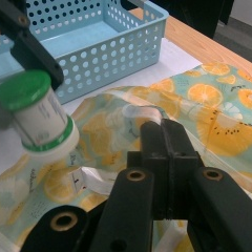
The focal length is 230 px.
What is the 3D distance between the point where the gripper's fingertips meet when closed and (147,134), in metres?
0.01

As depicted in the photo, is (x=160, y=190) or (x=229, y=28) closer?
(x=160, y=190)

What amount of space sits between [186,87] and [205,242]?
0.29m

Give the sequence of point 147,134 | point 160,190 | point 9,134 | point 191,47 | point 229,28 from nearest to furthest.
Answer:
point 160,190 < point 147,134 < point 9,134 < point 191,47 < point 229,28

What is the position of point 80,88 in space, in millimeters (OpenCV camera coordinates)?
(-66, -55, 338)

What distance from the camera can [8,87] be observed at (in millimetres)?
145

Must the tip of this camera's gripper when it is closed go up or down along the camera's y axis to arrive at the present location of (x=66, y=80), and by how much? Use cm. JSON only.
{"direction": "up", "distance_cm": 6.9}

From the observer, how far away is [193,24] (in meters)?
1.43

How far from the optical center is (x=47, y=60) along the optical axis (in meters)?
0.15

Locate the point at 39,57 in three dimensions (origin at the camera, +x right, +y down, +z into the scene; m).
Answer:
(-0.056, -0.044, 0.150)

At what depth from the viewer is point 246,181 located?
20.5cm

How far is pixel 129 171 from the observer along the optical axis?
73 mm

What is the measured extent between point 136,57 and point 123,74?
3.3 cm

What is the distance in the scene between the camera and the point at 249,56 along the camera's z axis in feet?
4.88

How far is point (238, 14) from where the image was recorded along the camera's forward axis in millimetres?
1640

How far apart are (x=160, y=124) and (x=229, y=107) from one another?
223 mm

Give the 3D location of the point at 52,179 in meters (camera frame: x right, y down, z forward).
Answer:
(-0.082, 0.059, 0.259)

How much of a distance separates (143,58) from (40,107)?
26.0cm

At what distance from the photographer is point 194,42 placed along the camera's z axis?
471 millimetres

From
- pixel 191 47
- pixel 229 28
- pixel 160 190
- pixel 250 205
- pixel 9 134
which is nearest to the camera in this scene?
pixel 250 205

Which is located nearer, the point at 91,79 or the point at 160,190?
the point at 160,190

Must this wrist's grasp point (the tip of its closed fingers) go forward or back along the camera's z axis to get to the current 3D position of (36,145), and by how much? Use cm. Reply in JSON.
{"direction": "forward", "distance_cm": 4.2}

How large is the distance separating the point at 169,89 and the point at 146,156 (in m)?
0.26

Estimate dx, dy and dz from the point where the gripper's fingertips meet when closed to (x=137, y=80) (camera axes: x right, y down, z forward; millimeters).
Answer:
(3, -80, 258)

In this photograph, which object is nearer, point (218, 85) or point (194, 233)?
point (194, 233)

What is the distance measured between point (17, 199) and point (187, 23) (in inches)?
57.78

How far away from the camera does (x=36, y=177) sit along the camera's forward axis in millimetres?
233
